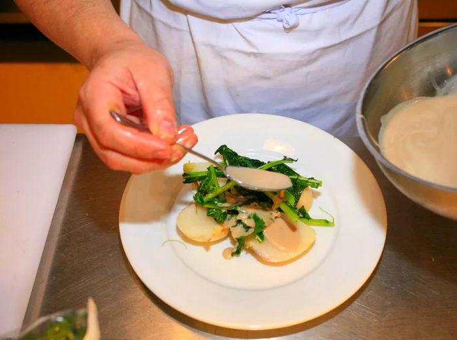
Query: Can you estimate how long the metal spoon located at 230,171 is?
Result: Around 208 mm.
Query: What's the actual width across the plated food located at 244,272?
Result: Around 277 mm.
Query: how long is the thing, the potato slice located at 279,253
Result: Around 66 mm.
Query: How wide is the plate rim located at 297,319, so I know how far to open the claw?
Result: Around 248 mm.
